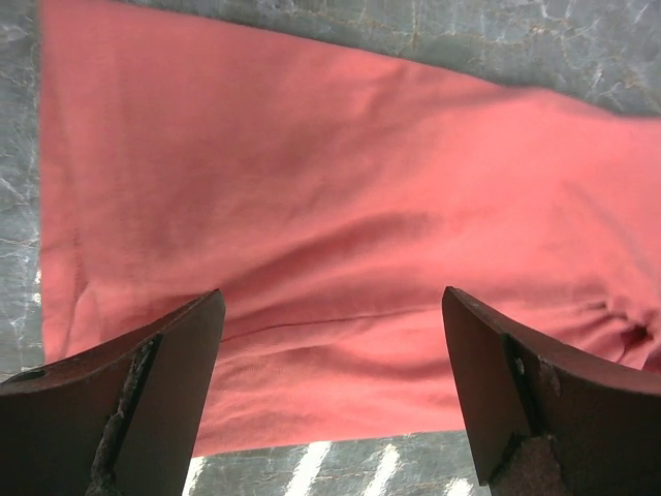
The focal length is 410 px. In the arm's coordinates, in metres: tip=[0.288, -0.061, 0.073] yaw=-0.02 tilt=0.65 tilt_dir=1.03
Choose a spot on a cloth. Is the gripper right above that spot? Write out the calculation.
Cloth: at (320, 181)
Going straight down, the gripper lands at: (289, 251)
Error right in the image ≈ 0.016 m
Error up in the image ≈ 0.034 m
Image right, in the arm's axes = (cos(yaw), sin(yaw)) = (cos(-0.02), sin(-0.02)) = (1.000, -0.020)
Image up, in the arm's axes = (-sin(yaw), cos(yaw)) = (0.020, 1.000)
Move = error right · image right + error up · image up = 0.016 · (1.000, -0.020) + 0.034 · (0.020, 1.000) = (0.017, 0.034) m
New position = tip + move = (0.288, -0.061) + (0.017, 0.034) = (0.305, -0.027) m
Length of the move = √(0.017² + 0.034²) = 0.038 m
Lined up (within 0.02 m)? 0.038 ≥ 0.02, so no
